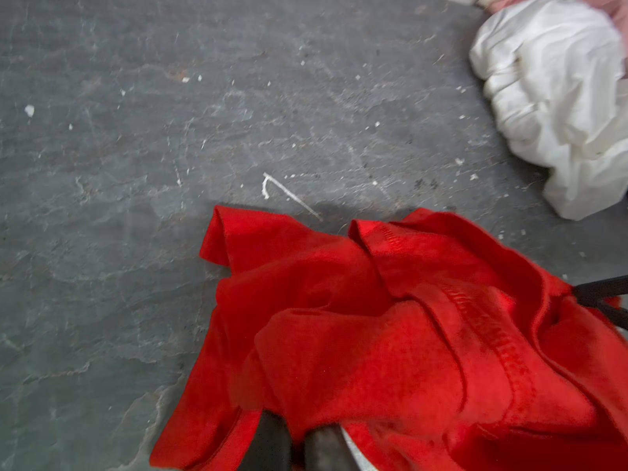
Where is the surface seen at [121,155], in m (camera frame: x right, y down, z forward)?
(-0.165, -0.064, 0.214)

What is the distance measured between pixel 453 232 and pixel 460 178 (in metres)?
0.128

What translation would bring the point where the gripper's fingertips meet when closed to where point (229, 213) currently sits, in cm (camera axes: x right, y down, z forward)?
(-6.3, -6.4, 11.2)

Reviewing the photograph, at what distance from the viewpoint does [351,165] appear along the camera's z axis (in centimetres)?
28.3

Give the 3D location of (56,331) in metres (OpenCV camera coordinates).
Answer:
(-0.169, 0.059, 0.167)

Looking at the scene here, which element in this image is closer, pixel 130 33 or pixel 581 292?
pixel 581 292

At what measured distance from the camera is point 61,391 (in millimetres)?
159

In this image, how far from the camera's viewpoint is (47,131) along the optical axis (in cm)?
20.2

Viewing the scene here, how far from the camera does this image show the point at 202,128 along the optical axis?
244 mm

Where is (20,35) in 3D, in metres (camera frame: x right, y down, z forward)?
(-0.271, -0.172, 0.220)

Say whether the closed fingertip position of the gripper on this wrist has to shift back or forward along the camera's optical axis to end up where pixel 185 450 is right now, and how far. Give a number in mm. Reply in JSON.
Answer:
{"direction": "forward", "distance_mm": 63}

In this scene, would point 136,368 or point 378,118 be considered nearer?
point 136,368

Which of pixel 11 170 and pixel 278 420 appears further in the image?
pixel 11 170

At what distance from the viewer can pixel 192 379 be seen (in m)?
0.172

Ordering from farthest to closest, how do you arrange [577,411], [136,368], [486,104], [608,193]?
[486,104], [608,193], [136,368], [577,411]

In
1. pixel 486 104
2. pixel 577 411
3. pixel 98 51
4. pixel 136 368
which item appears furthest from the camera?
pixel 486 104

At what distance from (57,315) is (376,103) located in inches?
14.11

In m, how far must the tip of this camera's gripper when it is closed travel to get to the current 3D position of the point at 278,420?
0.029

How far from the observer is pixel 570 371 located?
15.6 centimetres

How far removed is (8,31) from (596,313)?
0.531m

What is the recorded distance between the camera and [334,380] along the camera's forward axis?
0.084m

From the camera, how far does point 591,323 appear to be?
0.175 m

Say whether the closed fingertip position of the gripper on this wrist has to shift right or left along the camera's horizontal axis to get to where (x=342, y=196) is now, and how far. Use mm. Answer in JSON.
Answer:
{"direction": "right", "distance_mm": 34}

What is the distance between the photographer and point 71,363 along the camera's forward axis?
16.4 centimetres

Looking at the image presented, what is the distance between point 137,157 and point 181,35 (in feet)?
0.502

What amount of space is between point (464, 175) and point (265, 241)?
0.263 m

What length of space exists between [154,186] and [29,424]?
16.0 cm
